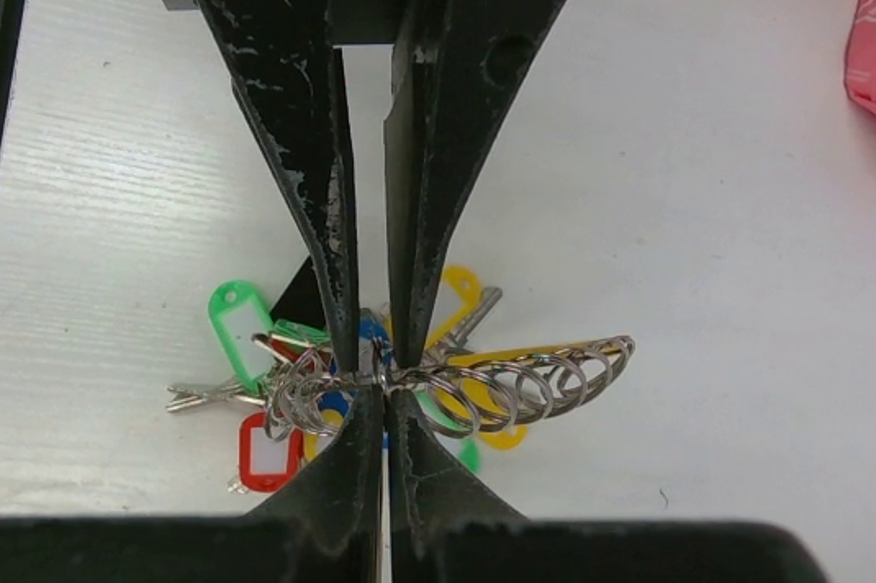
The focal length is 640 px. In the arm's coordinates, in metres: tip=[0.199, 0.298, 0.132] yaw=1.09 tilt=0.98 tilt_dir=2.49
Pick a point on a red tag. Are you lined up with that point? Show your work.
Red tag: at (270, 462)
Spot straight below the gripper: (317, 388)
Gap right in the picture ~ -0.019 m
Gap up in the picture ~ -0.030 m
Picture right, in the arm's axes = (cos(yaw), sin(yaw)) = (cos(1.09), sin(1.09)) = (0.462, 0.887)
Picture up, in the arm's axes = (-sin(yaw), cos(yaw)) = (-0.887, 0.462)
Move = gap right * picture right + gap up * picture up = -0.019 * (0.462, 0.887) + (-0.030) * (-0.887, 0.462) = (0.018, -0.031) m
Goal = tip + move = (0.199, 0.298) + (0.018, -0.031) = (0.217, 0.267) m
Length of the move = sqrt(0.018**2 + (-0.031)**2) = 0.036 m
Lined up (within 0.02 m)? 0.036 >= 0.02, so no
